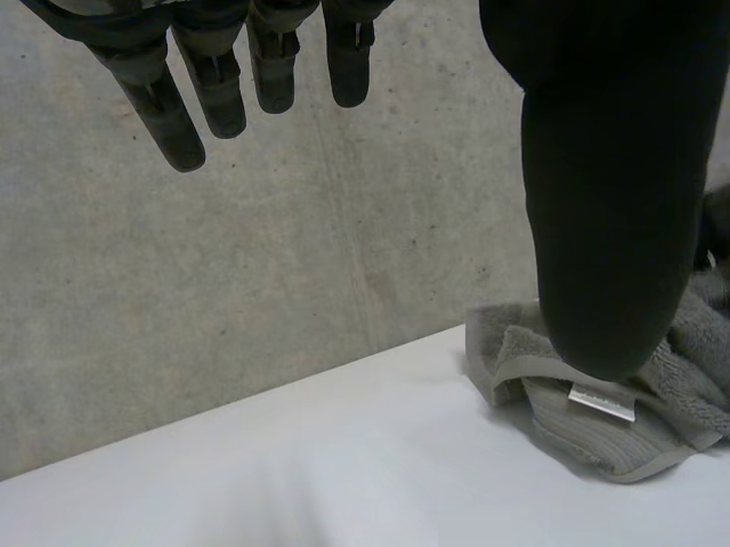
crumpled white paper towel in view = N
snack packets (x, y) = No snack packets in this image
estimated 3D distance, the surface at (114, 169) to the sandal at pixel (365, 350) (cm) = Not found
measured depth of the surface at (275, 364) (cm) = 64.7
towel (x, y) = (622, 450)
